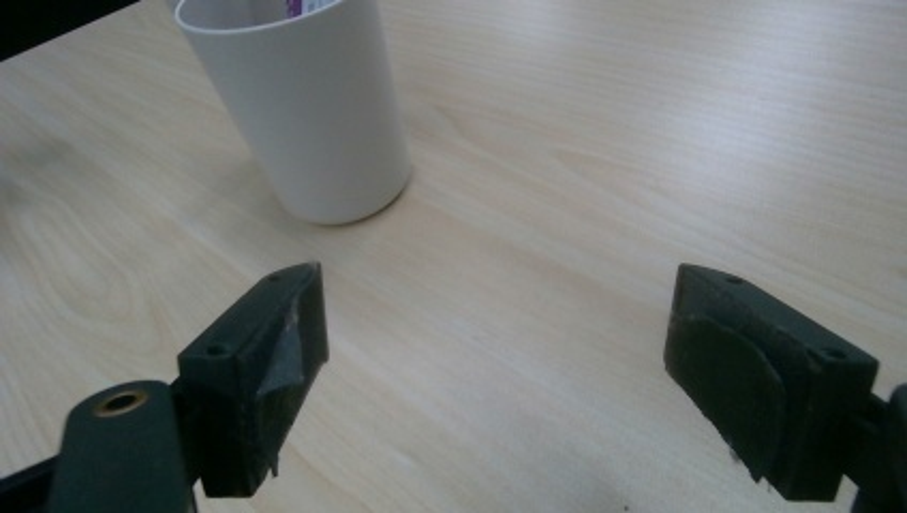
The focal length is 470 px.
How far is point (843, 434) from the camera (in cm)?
6.6
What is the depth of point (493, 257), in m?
0.206
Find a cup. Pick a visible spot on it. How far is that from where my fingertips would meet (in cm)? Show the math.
Where the fingertips would meet: pixel (489, 283), depth ≈ 11.2 cm
Cup: pixel (291, 54), depth ≈ 15.8 cm
Forward = object depth - fingertip depth = 15.8 - 11.2 = 4.6 cm
Right of the fingertips ≈ -6.4 cm
Down from the fingertips ≈ -7.6 cm
Straight-line distance = √(forward² + right² + down²) = √(4.6² + (-6.4)² + (-7.6)²) = 10.9 cm
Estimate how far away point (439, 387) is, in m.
0.169
